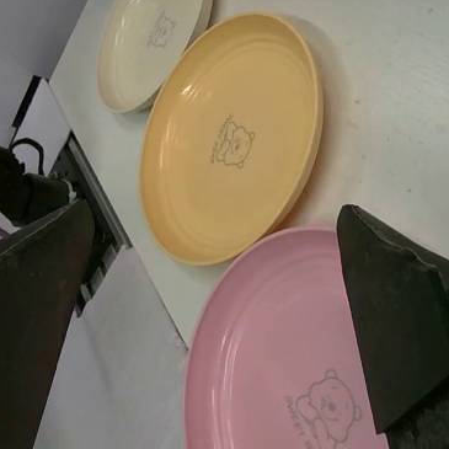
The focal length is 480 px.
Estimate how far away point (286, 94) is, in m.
0.35
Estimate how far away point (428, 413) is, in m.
0.08
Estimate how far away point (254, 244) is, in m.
0.31
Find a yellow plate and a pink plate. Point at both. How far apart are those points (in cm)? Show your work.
Yellow plate: at (238, 113), depth: about 39.0 cm
Pink plate: at (276, 380), depth: about 29.5 cm
Gap across the image: about 17.5 cm
Depth gap = 39.0 - 29.5 = 9.5 cm
Total distance = sqrt(gap across the image^2 + depth gap^2) = sqrt(17.5^2 + 9.5^2) = 19.9 cm
